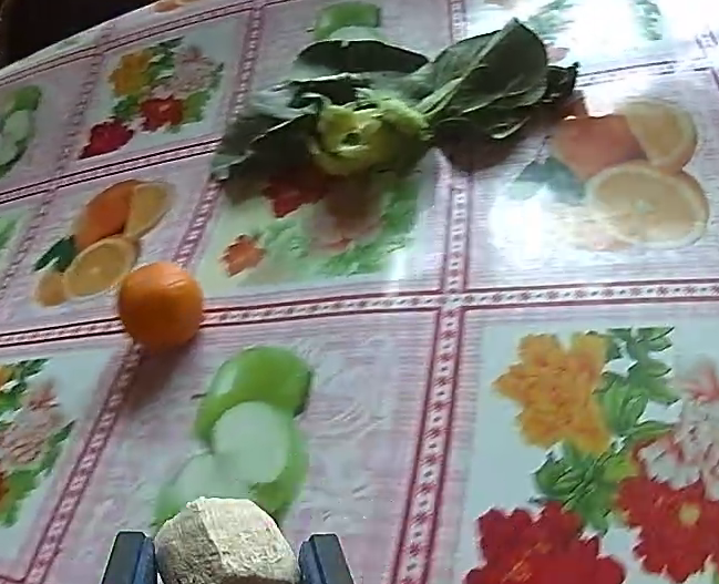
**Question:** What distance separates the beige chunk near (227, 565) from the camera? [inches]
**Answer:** Roughly 4.1 in

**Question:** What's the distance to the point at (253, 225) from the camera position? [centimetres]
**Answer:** Roughly 30.2 cm

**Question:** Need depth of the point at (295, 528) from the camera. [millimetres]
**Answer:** Roughly 185 mm

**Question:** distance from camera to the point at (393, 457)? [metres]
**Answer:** Roughly 0.194 m

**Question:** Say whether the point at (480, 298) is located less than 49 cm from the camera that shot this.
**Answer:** Yes

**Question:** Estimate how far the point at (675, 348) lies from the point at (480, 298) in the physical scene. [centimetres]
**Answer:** Roughly 6.9 cm

